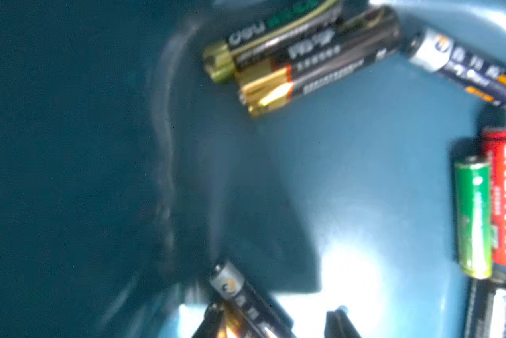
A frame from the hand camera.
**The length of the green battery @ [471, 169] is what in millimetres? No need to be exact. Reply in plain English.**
Probably 42mm.

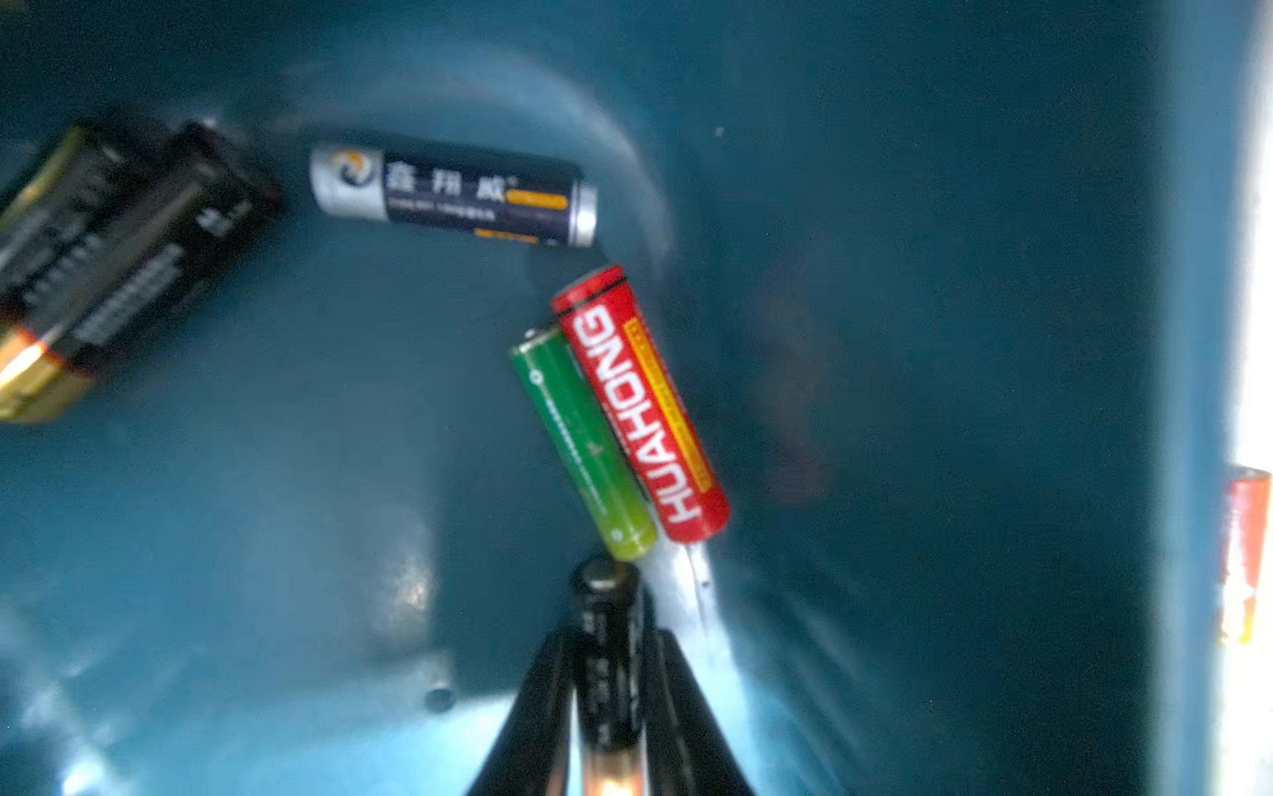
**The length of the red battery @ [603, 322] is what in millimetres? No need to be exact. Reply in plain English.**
Probably 47mm.

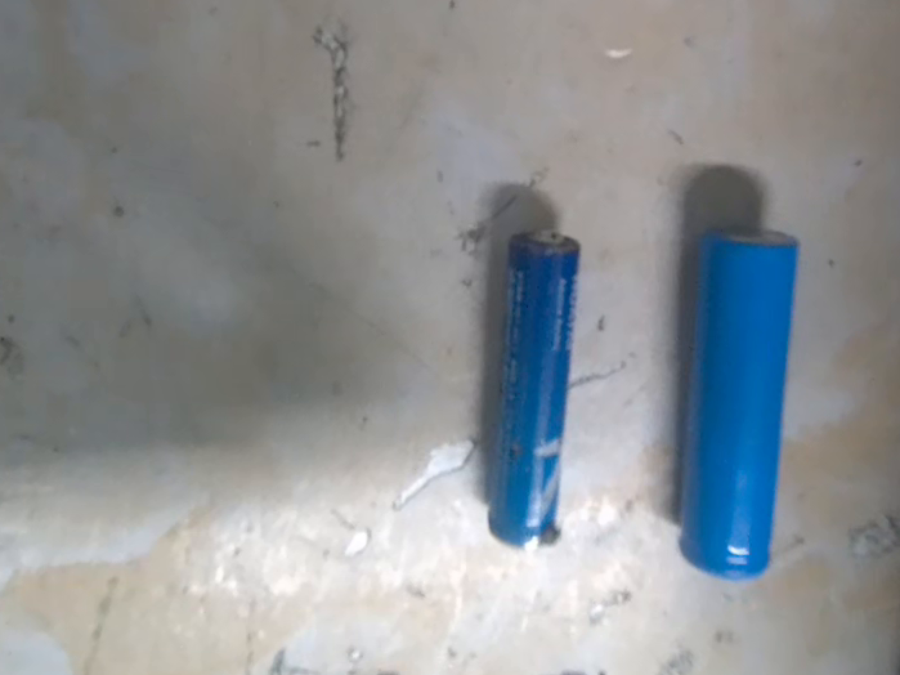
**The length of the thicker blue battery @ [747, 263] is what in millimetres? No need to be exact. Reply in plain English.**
Probably 49mm.

